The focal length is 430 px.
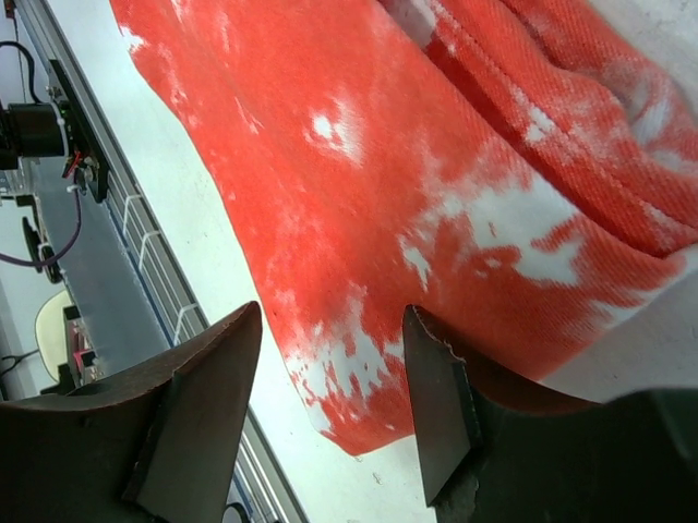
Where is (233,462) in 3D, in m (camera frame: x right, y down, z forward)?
(-0.032, 0.054, 0.117)

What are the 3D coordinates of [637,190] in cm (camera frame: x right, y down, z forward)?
(6.2, -1.7, 9.1)

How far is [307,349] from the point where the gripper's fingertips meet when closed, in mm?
48

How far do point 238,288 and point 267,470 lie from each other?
0.497ft

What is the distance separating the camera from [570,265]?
99 millimetres

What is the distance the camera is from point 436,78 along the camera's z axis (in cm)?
10.7

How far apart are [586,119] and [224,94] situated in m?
0.16

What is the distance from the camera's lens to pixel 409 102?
0.12 m

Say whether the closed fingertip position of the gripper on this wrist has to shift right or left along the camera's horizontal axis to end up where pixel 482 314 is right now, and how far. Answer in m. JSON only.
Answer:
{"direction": "right", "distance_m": 0.044}

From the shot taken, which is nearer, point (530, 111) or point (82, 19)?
point (530, 111)

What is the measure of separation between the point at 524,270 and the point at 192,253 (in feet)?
0.97

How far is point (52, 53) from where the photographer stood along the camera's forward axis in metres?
0.55

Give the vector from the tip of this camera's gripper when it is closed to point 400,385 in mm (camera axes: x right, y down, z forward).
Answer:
(25, 27, 9)

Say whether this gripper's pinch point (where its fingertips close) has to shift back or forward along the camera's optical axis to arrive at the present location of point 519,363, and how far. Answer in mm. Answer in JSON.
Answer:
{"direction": "back", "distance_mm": 28}

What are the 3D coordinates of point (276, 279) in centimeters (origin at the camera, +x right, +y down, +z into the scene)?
(-3.4, 0.5, 20.1)

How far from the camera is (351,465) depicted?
9.56 inches

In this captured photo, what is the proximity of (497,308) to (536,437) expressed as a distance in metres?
0.07

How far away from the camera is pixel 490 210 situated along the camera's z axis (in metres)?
0.11

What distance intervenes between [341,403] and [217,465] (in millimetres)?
83

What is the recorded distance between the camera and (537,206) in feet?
0.33

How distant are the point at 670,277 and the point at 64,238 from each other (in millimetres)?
932

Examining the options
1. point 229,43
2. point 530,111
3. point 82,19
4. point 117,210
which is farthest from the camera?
point 117,210

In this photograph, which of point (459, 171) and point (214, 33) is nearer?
point (459, 171)

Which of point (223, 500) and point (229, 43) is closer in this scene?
point (223, 500)

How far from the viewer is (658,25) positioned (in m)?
0.10

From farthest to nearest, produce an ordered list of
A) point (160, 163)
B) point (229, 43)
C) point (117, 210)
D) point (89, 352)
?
point (89, 352) > point (117, 210) > point (160, 163) > point (229, 43)

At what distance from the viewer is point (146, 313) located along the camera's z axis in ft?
1.60
